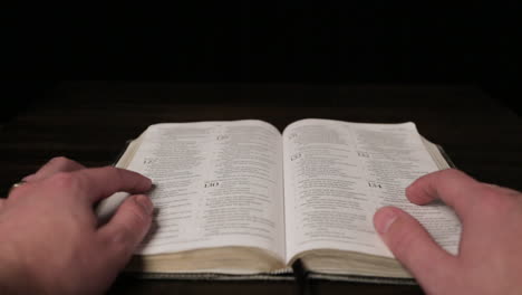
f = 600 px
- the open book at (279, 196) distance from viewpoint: 47.9 cm
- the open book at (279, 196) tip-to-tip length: 28.0 cm
